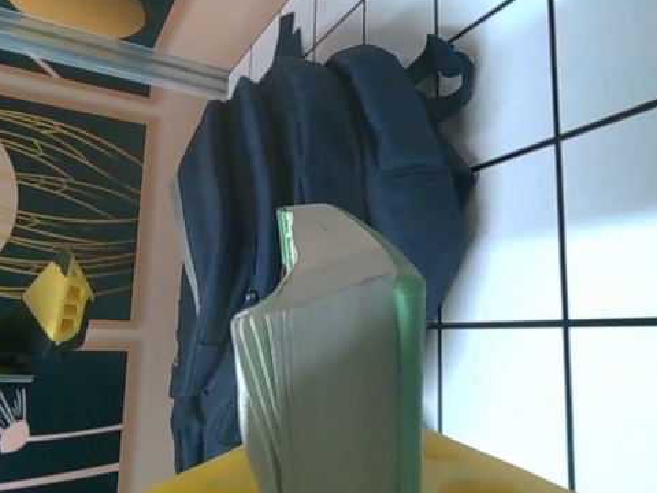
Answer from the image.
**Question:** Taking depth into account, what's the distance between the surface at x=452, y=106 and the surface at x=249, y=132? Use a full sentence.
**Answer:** The Euclidean distance from the surface at x=452, y=106 to the surface at x=249, y=132 measures 13.8 cm.

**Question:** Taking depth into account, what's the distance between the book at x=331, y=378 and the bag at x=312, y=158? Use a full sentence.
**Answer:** The Euclidean distance from the book at x=331, y=378 to the bag at x=312, y=158 measures 27.4 cm.

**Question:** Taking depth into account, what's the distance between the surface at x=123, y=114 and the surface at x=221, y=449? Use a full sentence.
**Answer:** The Euclidean distance from the surface at x=123, y=114 to the surface at x=221, y=449 measures 61.6 cm.

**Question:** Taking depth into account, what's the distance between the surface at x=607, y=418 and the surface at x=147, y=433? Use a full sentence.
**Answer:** The Euclidean distance from the surface at x=607, y=418 to the surface at x=147, y=433 measures 68.7 cm.

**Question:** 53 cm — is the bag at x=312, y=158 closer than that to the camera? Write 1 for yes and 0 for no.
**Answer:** 1

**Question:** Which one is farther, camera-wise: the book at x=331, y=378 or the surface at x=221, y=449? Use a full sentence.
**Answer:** Ranking the book at x=331, y=378 and the surface at x=221, y=449 by depth, the farther comes out as the surface at x=221, y=449.

